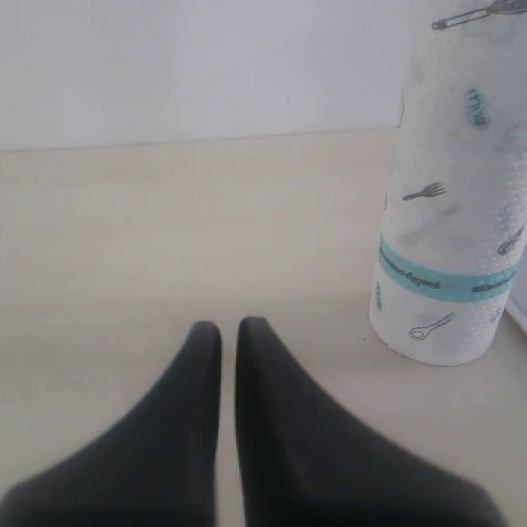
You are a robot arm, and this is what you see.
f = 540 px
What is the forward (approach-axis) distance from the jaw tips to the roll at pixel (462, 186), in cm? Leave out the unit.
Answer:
17.3
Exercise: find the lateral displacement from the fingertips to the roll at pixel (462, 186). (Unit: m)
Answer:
right: 0.120
